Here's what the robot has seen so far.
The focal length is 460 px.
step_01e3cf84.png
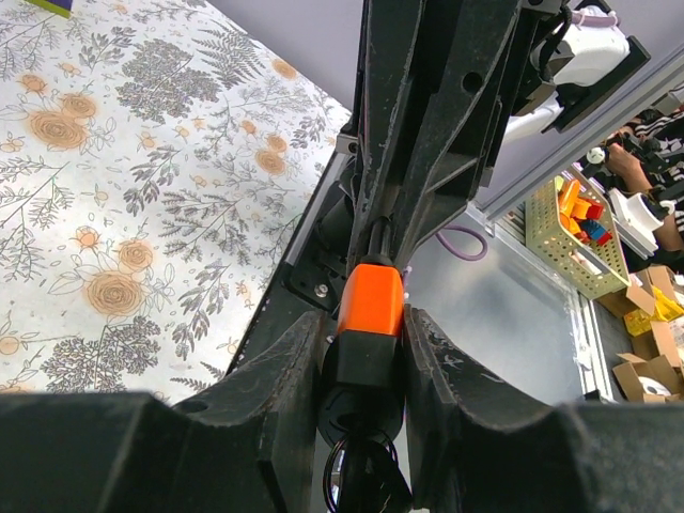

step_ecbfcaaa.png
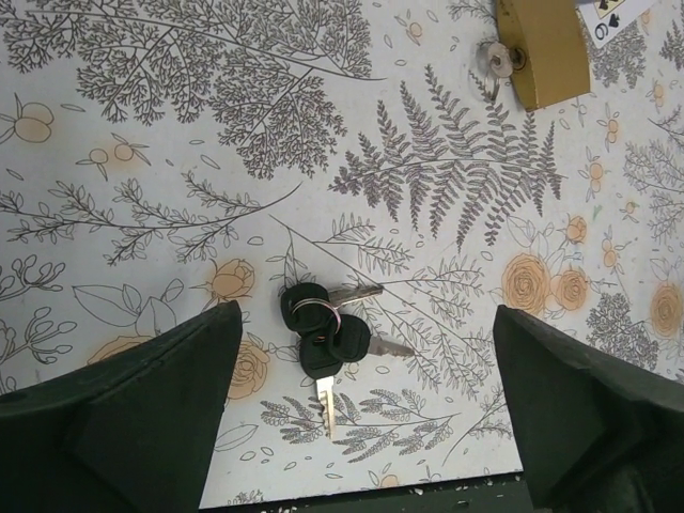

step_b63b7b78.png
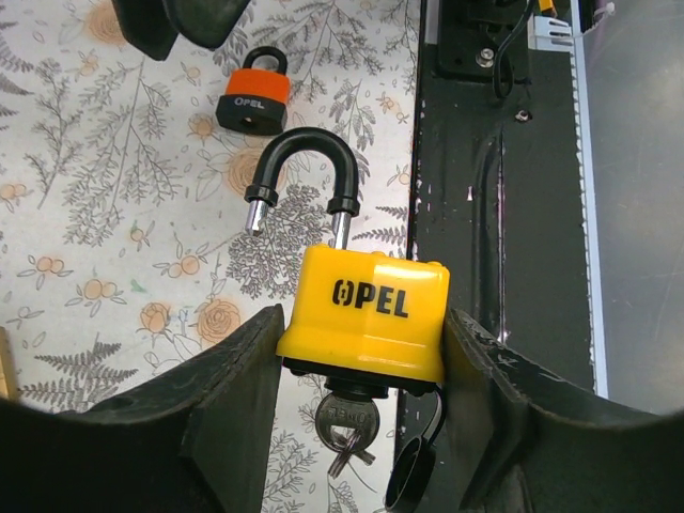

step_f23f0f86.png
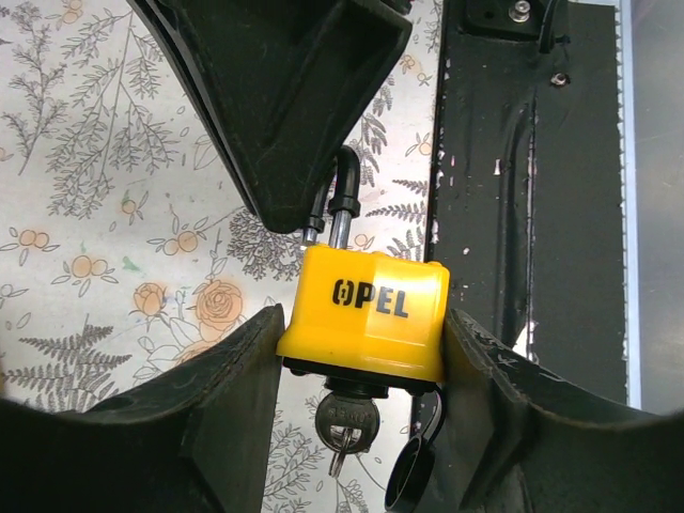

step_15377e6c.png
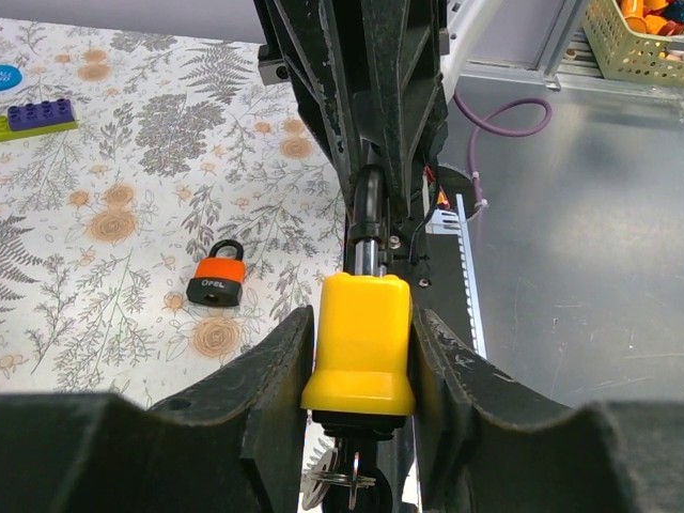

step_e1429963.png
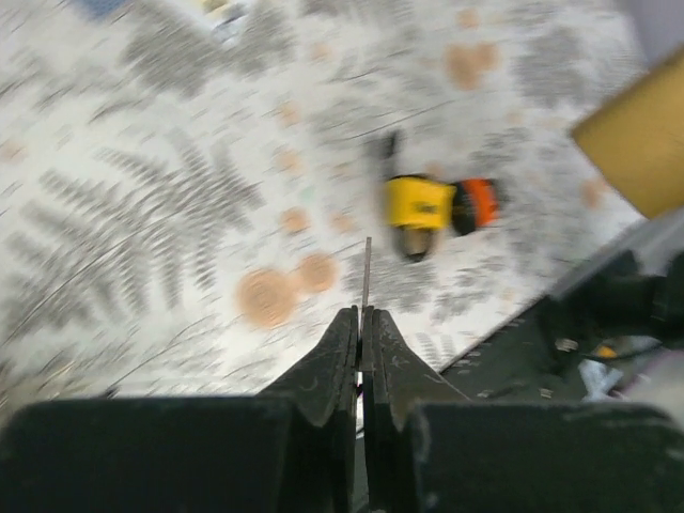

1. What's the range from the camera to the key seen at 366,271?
35 cm.
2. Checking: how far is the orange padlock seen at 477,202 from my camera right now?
38 cm.
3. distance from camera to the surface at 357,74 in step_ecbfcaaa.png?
23 cm.
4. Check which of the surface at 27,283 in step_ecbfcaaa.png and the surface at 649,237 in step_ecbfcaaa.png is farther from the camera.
The surface at 649,237 in step_ecbfcaaa.png.
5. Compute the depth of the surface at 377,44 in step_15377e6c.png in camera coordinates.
13 cm.
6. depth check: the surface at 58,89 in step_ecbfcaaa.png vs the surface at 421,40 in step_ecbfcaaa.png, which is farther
The surface at 421,40 in step_ecbfcaaa.png.
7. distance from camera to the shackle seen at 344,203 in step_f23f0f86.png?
15 cm.
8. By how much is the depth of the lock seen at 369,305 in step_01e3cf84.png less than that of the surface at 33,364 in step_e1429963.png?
11 cm.
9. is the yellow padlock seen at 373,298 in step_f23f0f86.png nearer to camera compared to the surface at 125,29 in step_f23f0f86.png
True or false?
True.
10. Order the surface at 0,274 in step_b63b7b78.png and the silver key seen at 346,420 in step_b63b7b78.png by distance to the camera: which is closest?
The silver key seen at 346,420 in step_b63b7b78.png.
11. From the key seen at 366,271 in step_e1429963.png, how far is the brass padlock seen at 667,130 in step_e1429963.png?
21 cm.
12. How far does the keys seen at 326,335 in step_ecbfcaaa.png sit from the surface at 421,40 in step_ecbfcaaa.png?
16 cm.
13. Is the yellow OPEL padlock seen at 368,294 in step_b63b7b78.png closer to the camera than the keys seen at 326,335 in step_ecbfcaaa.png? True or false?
True.
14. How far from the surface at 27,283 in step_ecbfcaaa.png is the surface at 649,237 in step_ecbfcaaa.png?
37 cm.
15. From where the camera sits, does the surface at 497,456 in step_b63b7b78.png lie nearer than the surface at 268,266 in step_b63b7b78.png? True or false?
True.
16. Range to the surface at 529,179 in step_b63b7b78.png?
32 cm.
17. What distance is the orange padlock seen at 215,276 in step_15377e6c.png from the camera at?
42 cm.
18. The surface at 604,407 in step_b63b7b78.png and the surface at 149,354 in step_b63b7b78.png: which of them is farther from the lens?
The surface at 149,354 in step_b63b7b78.png.
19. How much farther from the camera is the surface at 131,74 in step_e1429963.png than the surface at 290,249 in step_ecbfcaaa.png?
7 cm.
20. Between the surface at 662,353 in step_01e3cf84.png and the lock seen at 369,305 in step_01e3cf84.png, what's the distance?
321 cm.
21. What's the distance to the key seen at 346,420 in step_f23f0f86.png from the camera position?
13 cm.
